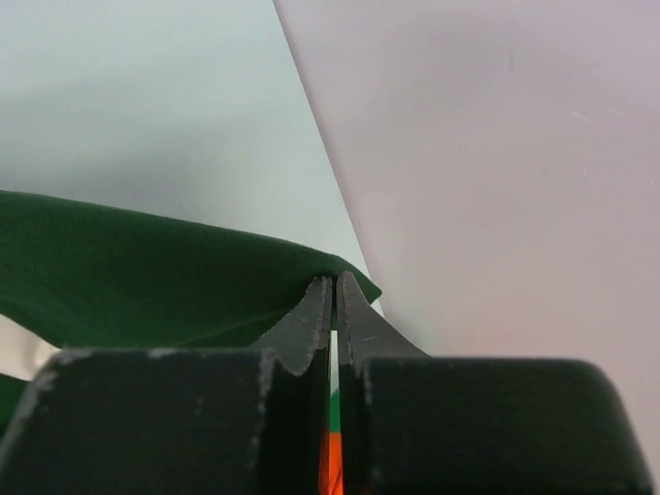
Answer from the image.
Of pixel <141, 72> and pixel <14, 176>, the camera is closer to pixel <14, 176>.
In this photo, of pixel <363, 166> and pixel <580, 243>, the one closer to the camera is pixel <580, 243>.
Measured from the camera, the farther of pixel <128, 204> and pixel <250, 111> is pixel <250, 111>.
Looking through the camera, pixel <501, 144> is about 345 millimetres away.
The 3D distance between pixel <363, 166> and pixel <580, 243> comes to 235 millimetres.
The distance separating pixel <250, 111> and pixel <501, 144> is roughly 236 millimetres.
